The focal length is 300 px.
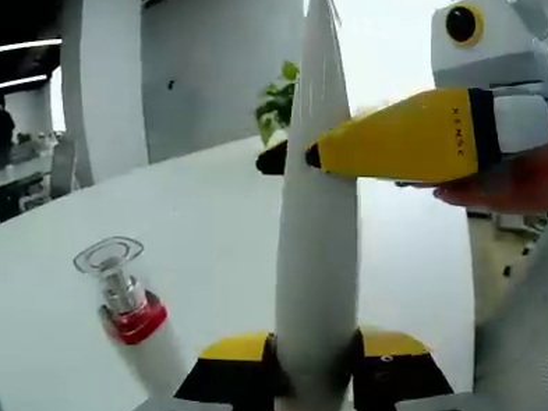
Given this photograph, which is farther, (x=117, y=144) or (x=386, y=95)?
(x=117, y=144)

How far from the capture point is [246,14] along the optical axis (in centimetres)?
254.5

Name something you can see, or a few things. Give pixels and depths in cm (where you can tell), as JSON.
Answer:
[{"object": "white table", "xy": [18, 307]}, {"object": "potted plant", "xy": [279, 98], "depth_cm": 108.9}, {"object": "white bottle", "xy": [133, 318], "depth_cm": 14.4}, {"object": "white tube", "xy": [317, 237], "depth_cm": 8.9}]

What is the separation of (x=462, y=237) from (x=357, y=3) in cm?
246.0

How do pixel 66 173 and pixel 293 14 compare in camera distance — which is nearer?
pixel 66 173

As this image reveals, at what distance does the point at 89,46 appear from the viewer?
6.967ft

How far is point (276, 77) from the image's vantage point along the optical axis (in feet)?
8.611

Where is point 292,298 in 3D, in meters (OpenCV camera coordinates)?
(0.005, 0.030, 0.093)

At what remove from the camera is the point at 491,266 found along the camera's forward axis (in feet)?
4.964

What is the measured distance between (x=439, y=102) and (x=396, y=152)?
20 millimetres

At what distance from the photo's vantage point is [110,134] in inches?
100.23

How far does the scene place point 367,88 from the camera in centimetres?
229.7

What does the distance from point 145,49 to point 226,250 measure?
3845 mm

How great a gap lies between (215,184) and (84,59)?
8.050ft

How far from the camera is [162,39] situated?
10.139ft

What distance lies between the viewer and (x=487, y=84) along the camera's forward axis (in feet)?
0.396

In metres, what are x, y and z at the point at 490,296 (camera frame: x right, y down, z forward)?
(1.182, 0.528, 1.269)

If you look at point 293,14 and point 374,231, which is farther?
point 293,14
